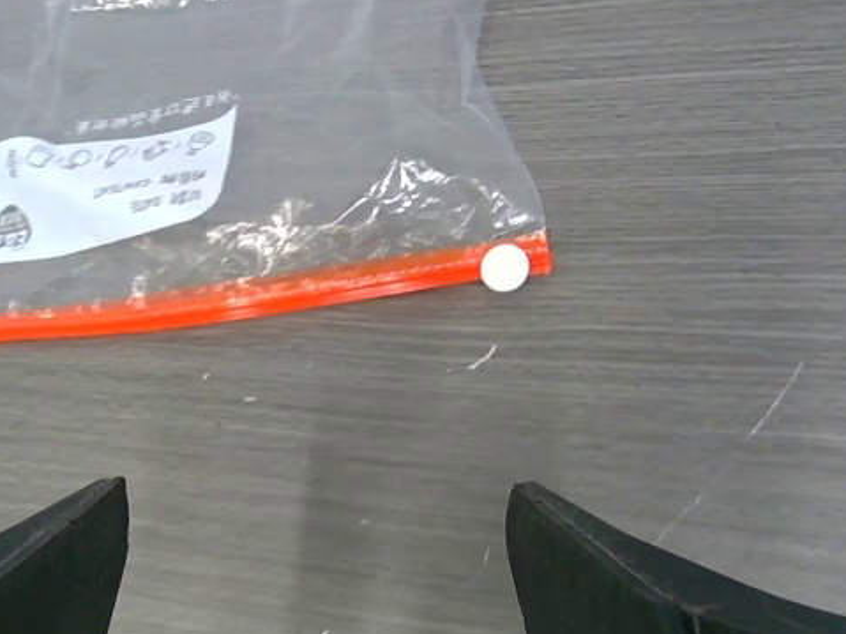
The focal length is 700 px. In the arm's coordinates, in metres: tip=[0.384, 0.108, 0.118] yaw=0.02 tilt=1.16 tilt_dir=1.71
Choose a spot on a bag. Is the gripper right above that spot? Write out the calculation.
Bag: pixel (179, 152)
Going straight down, the gripper lands at: (392, 536)
Error right in the picture: about -0.081 m
Error up in the picture: about 0.156 m
Picture right, in the arm's axes = (cos(yaw), sin(yaw)) = (cos(0.02), sin(0.02)) = (1.000, 0.020)
Picture up, in the arm's axes = (-sin(yaw), cos(yaw)) = (-0.020, 1.000)
Move = error right * picture right + error up * picture up = -0.081 * (1.000, 0.020) + 0.156 * (-0.020, 1.000) = (-0.084, 0.154) m
Goal = tip + move = (0.384, 0.108) + (-0.084, 0.154) = (0.300, 0.262) m
Distance to move = sqrt((-0.084)^2 + 0.154^2) = 0.175 m
Lined up (within 0.02 m)? 0.175 >= 0.02, so no
